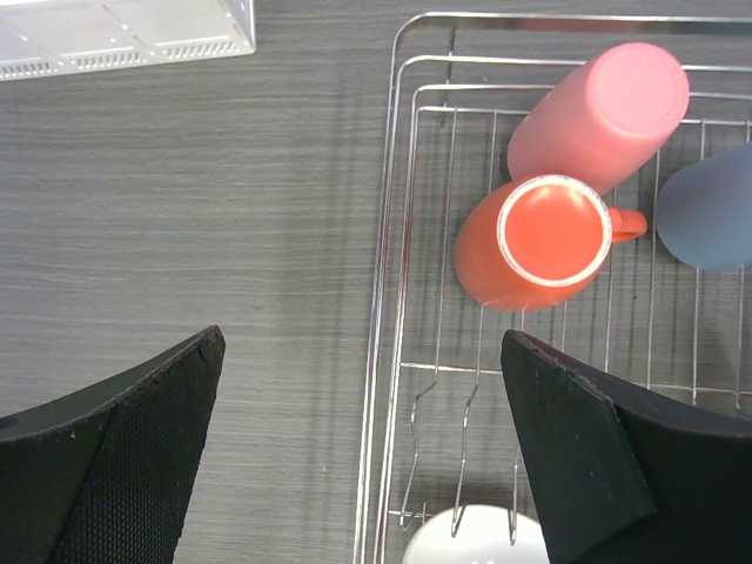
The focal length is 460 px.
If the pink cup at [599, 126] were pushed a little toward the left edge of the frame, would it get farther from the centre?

no

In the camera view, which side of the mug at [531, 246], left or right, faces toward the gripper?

left

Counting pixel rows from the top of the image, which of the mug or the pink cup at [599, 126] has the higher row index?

the mug

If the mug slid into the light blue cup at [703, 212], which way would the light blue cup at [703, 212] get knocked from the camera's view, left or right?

right

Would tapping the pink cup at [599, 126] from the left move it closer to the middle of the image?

no

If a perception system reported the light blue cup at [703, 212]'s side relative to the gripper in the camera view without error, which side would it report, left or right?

right

